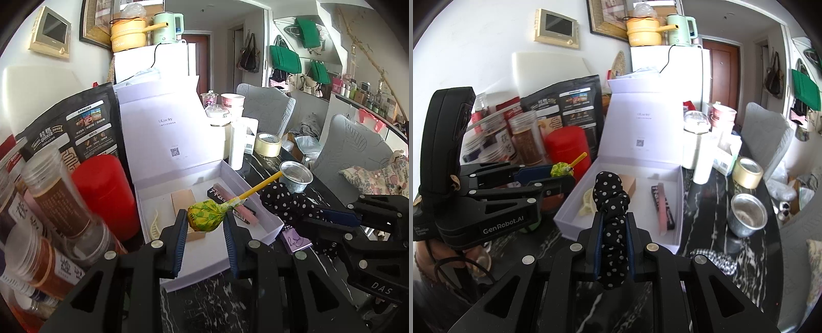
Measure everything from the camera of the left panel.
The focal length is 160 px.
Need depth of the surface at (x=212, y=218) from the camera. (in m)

0.108 m

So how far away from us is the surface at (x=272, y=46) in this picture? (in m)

1.263 m

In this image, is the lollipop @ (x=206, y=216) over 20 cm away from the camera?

Nope

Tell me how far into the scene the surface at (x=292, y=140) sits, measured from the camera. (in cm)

176.4 cm

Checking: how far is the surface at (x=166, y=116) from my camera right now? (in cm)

37.3 cm

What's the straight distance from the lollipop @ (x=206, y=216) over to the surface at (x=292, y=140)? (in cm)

206.0 cm

